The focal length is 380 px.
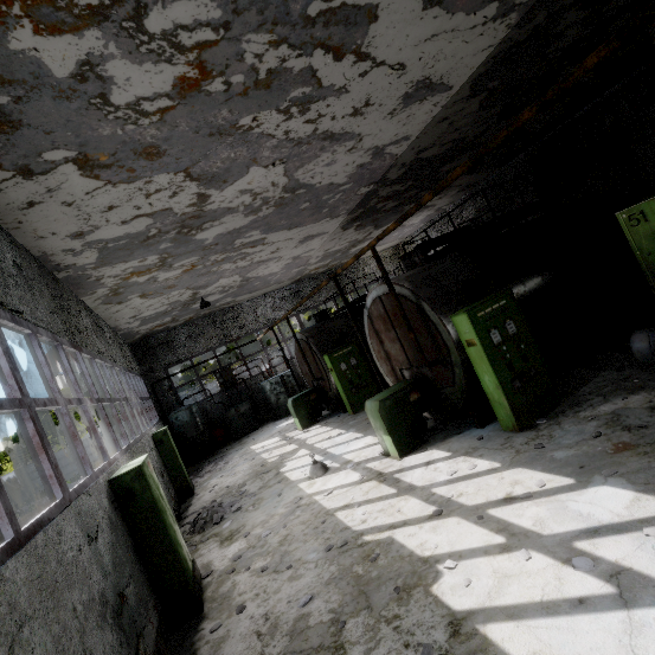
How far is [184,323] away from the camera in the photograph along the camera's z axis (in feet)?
70.1

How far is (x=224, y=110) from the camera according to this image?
18.8 ft

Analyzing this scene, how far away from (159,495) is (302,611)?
3229 mm

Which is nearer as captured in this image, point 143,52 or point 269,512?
point 143,52

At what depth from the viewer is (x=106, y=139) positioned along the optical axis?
17.5ft

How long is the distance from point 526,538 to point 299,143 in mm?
7559

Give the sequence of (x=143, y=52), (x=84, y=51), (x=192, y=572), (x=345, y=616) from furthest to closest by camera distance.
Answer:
(x=192, y=572), (x=345, y=616), (x=143, y=52), (x=84, y=51)

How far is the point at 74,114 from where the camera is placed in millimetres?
4713

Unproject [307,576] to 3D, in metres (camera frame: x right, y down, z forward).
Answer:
(-0.28, 3.67, 5.80)

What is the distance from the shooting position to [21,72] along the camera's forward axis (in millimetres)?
3951

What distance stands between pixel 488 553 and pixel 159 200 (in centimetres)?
795

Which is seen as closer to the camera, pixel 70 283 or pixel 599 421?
pixel 599 421

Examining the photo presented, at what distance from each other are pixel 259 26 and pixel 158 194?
3855 mm

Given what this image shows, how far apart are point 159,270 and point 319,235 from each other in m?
6.36

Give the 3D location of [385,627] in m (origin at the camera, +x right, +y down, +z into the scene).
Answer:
(0.64, 3.23, 4.22)

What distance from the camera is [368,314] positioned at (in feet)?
33.1

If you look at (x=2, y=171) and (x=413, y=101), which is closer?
(x=2, y=171)

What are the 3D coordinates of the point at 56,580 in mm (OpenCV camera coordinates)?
(-2302, 2150, 3436)

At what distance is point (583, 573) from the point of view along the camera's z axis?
368cm

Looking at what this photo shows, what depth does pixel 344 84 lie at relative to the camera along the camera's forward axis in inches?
248

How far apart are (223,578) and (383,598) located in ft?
11.7

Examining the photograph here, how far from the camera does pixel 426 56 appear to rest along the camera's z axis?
21.2ft

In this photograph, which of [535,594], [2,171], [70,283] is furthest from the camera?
[70,283]
